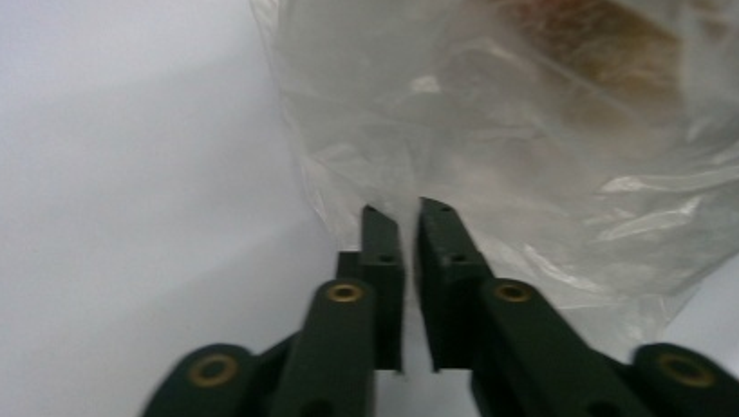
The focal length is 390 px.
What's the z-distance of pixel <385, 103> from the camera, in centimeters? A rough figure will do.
Roughly 15 cm from the viewpoint.
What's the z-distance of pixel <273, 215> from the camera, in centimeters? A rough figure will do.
Roughly 13 cm from the viewpoint.
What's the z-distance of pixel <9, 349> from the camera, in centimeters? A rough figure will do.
Roughly 10 cm from the viewpoint.
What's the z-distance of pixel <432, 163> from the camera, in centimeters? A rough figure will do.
Roughly 14 cm from the viewpoint.
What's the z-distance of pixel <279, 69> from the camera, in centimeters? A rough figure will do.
Roughly 16 cm from the viewpoint.
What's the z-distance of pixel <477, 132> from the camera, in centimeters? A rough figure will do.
Roughly 15 cm from the viewpoint.
